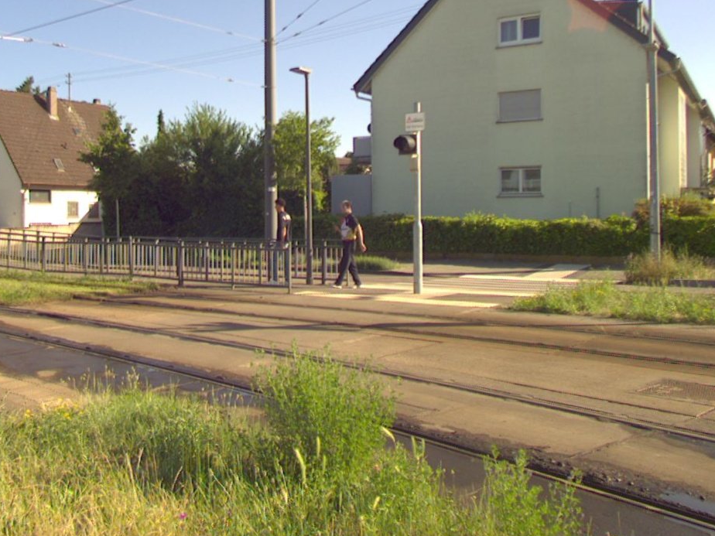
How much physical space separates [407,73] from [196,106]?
28.7 ft

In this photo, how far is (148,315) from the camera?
11.3 meters

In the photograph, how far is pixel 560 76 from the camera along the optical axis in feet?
95.9

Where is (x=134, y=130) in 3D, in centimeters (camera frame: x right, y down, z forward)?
(-865, -519, 2887)

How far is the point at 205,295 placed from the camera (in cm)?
1467

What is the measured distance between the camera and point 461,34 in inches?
1205

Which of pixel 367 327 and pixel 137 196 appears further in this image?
pixel 137 196

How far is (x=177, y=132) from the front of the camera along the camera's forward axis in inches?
1214

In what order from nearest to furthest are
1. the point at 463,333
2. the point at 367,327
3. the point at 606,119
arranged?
1. the point at 463,333
2. the point at 367,327
3. the point at 606,119

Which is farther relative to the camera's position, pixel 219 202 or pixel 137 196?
pixel 137 196

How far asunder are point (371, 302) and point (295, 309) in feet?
5.34

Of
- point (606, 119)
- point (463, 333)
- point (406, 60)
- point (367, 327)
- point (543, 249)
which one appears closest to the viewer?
point (463, 333)

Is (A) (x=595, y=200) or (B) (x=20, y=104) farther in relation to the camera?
(B) (x=20, y=104)

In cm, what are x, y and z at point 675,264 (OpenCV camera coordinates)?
(713, -15, 1941)

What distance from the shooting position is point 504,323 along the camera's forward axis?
11.1m

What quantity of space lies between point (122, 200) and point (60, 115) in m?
22.5

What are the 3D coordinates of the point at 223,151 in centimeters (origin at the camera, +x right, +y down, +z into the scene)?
(-509, -430, 2885)

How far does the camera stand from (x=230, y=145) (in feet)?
111

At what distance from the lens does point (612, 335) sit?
394 inches

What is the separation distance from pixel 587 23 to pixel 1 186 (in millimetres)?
34635

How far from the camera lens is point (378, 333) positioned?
994 cm

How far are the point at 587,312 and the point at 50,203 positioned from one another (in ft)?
136

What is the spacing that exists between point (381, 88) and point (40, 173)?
2499 cm
